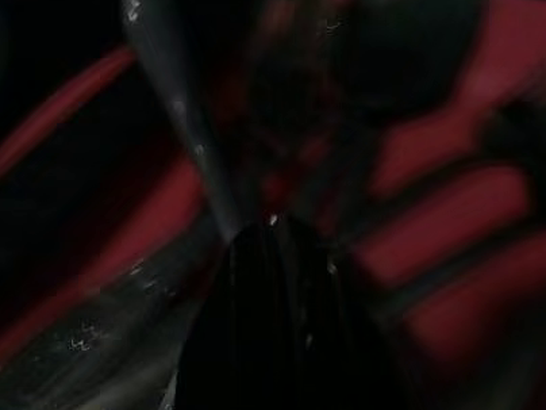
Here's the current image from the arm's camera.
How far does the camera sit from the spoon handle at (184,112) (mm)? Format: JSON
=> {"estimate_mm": 114}
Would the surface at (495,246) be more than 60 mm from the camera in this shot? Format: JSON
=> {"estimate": true}
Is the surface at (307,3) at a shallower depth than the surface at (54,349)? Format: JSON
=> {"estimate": false}
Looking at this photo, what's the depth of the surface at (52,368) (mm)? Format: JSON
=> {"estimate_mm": 99}
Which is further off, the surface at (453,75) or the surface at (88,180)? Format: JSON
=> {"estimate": "surface at (453,75)"}
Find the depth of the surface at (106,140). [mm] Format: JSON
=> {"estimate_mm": 148}
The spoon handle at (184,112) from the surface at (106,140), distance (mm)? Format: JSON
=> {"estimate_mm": 43}
